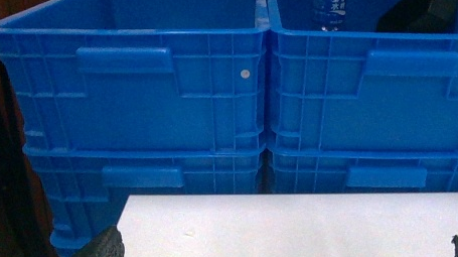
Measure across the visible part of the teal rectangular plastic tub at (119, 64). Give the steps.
Real span ≈ 29.3 cm
Opposite edges: (4, 63), (263, 66)
Span in pixels = sqrt((263 - 4)^2 + (66 - 63)^2) = 259 px
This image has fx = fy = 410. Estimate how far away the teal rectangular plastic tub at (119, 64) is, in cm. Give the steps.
Depth = focal length * real span / span in pixels = 410 * 29.3 / 259 = 46.4 cm
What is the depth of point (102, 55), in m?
0.433
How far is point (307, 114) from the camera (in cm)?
49.7
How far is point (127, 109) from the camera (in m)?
0.481
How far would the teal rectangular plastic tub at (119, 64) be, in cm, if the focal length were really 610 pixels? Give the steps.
Depth = focal length * real span / span in pixels = 610 * 29.3 / 259 = 69.0 cm
